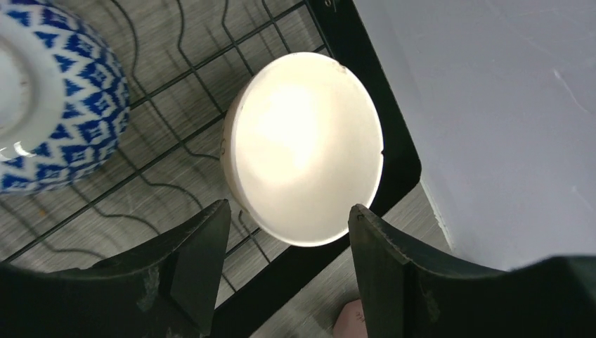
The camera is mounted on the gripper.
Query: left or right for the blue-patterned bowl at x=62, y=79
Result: Left.
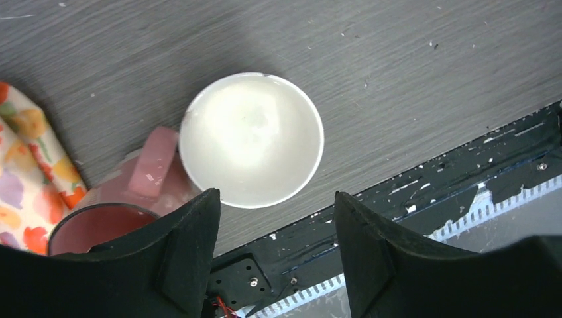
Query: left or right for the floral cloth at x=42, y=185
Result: Left.
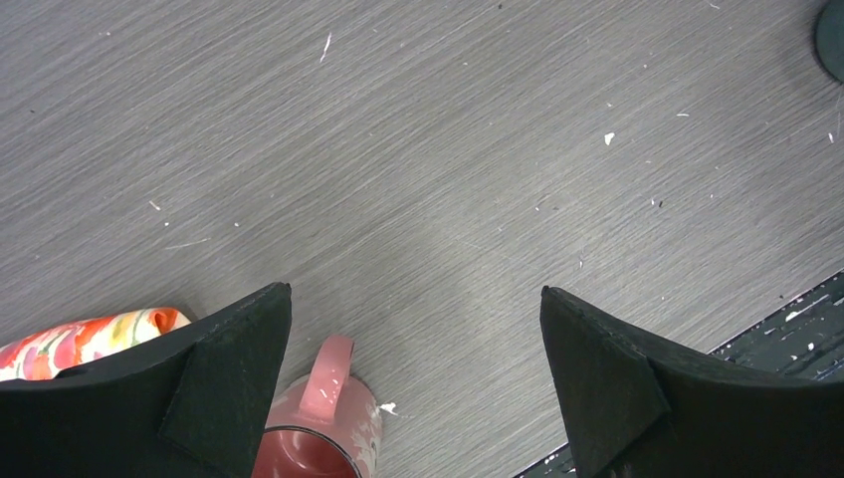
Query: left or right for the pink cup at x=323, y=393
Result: Left.
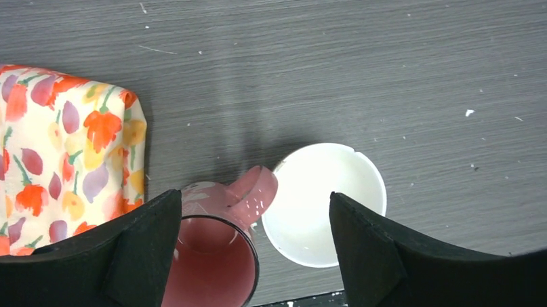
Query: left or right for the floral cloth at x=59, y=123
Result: Left.
